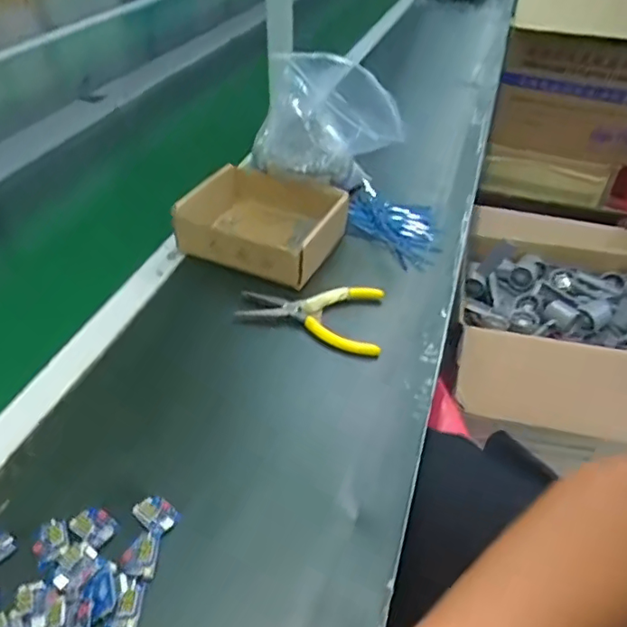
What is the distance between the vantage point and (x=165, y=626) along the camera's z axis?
1.287ft

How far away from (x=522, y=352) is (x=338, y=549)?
0.803 m

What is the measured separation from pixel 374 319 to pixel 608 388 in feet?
2.531

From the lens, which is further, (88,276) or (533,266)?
(88,276)

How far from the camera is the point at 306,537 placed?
0.420 meters

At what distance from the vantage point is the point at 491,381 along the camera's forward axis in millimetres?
1161

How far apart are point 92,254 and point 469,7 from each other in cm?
163.8

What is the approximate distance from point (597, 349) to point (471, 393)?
10.42 inches

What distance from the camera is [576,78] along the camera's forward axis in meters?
1.487

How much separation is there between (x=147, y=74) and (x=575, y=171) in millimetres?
1329

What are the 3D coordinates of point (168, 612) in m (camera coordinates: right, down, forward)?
(-0.104, 0.214, 0.395)

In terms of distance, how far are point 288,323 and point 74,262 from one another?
1.041 metres

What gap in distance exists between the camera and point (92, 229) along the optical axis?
1.372 meters

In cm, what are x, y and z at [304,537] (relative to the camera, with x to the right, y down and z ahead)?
(-0.7, 17.0, 42.0)

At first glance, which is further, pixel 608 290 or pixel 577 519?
pixel 608 290

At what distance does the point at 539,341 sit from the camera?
107.5 cm

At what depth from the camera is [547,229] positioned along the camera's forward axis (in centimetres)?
162.5

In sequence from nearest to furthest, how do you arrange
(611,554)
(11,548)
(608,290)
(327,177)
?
1. (611,554)
2. (11,548)
3. (327,177)
4. (608,290)

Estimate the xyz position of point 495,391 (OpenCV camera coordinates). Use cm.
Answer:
(38.7, 16.6, 117.6)

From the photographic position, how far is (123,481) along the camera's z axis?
43.7cm

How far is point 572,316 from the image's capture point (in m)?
1.139

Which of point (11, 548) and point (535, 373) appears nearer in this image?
point (11, 548)

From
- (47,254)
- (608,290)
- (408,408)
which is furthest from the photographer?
(47,254)
